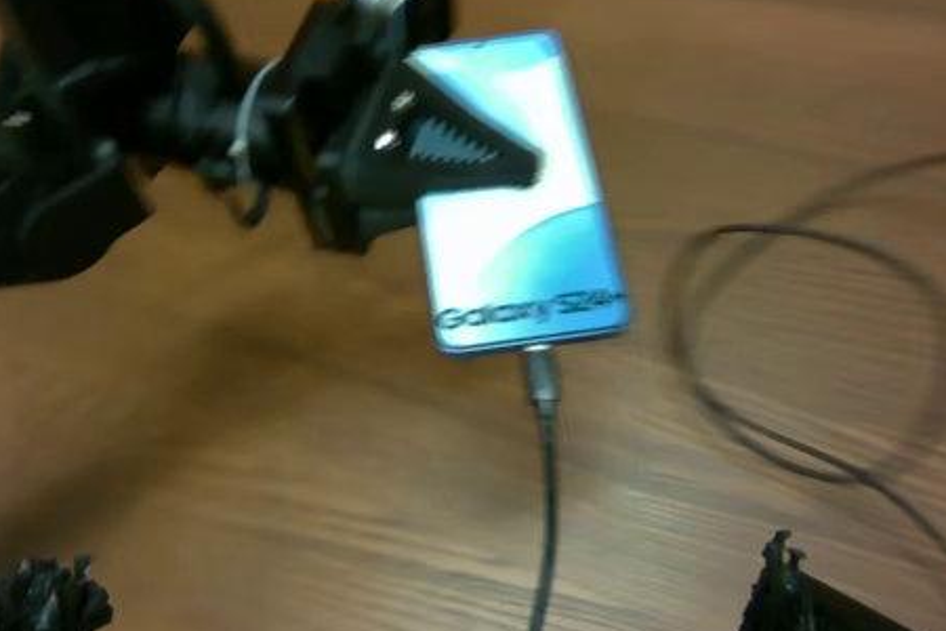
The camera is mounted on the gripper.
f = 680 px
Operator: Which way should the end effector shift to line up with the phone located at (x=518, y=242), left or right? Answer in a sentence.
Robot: Horizontally, the phone located at (x=518, y=242) is offset from the gripper to the right.
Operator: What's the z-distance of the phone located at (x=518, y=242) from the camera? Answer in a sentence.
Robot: The distance between the lens and the phone located at (x=518, y=242) is 26.6 cm.
